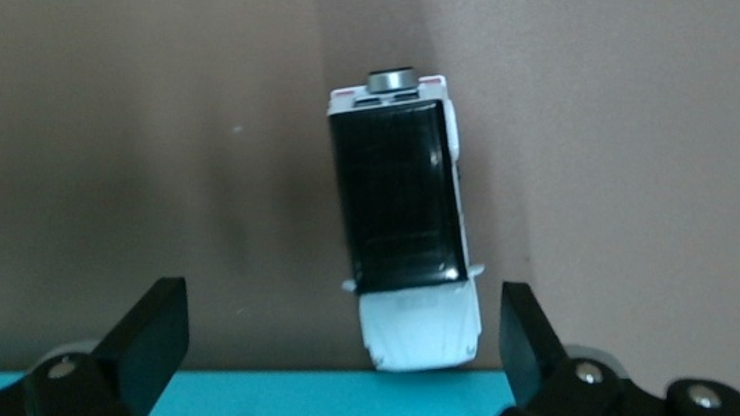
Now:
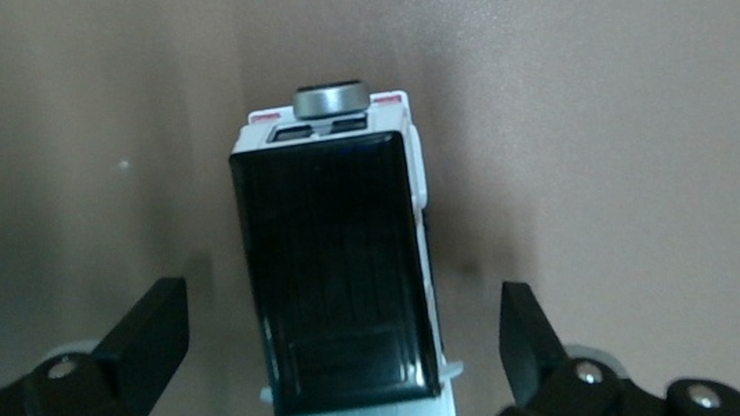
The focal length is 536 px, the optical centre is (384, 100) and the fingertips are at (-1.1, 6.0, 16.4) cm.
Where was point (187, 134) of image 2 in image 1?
[282, 107]
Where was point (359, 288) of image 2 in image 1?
[414, 202]
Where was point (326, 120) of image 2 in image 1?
[390, 94]
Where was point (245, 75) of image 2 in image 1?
[325, 64]
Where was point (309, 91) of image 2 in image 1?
[378, 74]
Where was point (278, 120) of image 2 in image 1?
[355, 95]
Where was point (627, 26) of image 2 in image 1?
[610, 28]
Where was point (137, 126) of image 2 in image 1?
[246, 101]
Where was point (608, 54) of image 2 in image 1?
[595, 49]
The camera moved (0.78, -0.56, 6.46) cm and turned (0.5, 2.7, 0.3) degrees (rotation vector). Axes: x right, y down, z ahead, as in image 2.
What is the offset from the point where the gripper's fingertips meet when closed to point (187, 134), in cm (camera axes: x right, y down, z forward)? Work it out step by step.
In image 1: (282, 107)
Lens distortion: small
Without the rotation = (282, 107) rotated by (-0.5, -2.7, -0.3) degrees = (256, 112)
Parallax in x = 256 − 187 = 69 px
Pixels from centre = 256 − 384 = -128 px
Depth = (focal length × move right − pixels from centre × move ahead) / parallax = (536 × 0.78 − (-128) × 6.46) / 69 = (418.08 − (-826.88)) / 69 = 1244.96 / 69 = 18.0 cm
Right of the camera = (x − centre x) × depth / focal length = (187 − 384) × 18.0 / 536 = -6.6 cm
Down from the camera = (y − centre y) × depth / focal length = (134 − 100) × 18.0 / 536 = 1.1 cm
Offset = (right, down, depth) − fingertips = (-6.6, 1.1, 18.0) − (-1.1, 6.0, 16.4) = (-5.5, -4.9, 1.6) cm
Between the fingers? no
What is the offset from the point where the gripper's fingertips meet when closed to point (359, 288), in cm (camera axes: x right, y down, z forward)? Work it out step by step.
In image 1: (414, 202)
Lens distortion: small
Without the rotation = (414, 202) rotated by (-0.5, -2.7, -0.3) degrees = (389, 207)
Parallax in y = 207 − 288 = -81 px
Pixels from centre = 207 − 100 = 107 px
Depth = (focal length × move down − pixels from centre × move ahead) / parallax = (536 × (-0.56) − 107 × 6.46) / (-81) = (-300.16 − 691.22) / (-81) = -991.38 / (-81) = 12.2 cm
Right of the camera = (x − centre x) × depth / focal length = (359 − 384) × 12.2 / 536 = -0.6 cm
Down from the camera = (y − centre y) × depth / focal length = (288 − 100) × 12.2 / 536 = 4.3 cm
Offset = (right, down, depth) − fingertips = (-0.6, 4.3, 12.2) − (-1.1, 6.0, 16.4) = (0.5, -1.7, -4.2) cm
Between the fingers? no
